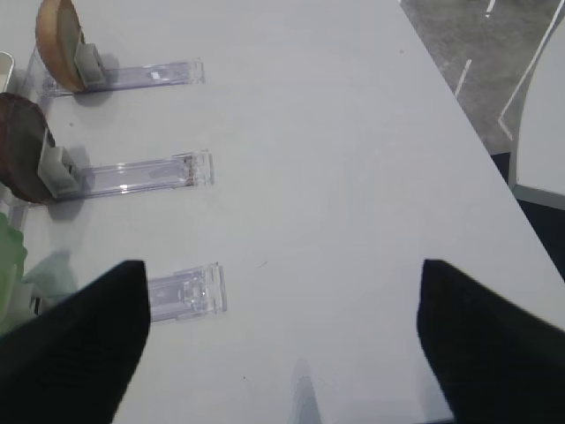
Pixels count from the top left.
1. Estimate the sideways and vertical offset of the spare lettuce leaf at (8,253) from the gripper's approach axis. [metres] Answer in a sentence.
To line the gripper up with the spare lettuce leaf at (8,253) in its own frame, it should move 0.189 meters to the left and 0.077 meters down.
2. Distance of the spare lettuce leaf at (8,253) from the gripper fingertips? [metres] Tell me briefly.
Around 0.260 meters to the spare lettuce leaf at (8,253).
